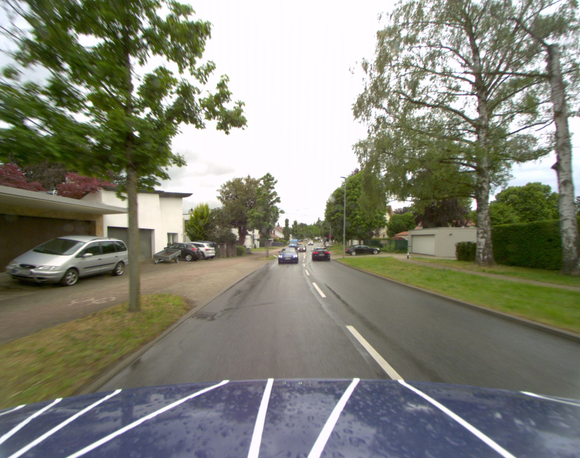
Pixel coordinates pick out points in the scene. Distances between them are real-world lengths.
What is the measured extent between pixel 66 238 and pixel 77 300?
676cm

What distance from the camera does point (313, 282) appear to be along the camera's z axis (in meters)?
11.7

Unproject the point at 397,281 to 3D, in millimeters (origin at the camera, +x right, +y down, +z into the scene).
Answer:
(4356, 2218, 10685)

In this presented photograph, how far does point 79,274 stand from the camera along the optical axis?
28.6 feet

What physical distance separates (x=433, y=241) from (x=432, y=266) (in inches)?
595

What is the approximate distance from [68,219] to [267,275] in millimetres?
10234

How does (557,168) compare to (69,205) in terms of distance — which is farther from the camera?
(557,168)

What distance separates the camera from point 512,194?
68568 mm

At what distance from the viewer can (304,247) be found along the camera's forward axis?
54.4 metres

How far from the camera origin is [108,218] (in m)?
14.0

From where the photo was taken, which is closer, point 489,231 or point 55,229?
point 55,229

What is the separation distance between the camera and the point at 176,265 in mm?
17569

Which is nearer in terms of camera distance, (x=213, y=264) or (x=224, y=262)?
(x=213, y=264)

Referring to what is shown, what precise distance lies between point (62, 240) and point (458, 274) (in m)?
16.6

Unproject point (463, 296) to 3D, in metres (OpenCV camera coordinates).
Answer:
(5.00, 1.99, 7.65)

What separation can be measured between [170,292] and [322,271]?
10222mm

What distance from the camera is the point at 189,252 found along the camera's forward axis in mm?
20710

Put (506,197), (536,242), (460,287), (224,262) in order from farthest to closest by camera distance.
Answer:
(506,197) → (224,262) → (536,242) → (460,287)

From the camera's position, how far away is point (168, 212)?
82.3ft

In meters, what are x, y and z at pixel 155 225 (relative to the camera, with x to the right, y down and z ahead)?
(-10.49, -0.25, 18.98)

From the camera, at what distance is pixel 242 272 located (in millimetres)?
15658

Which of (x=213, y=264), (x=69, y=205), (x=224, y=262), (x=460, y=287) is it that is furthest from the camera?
(x=224, y=262)

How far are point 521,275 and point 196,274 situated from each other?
15.4m
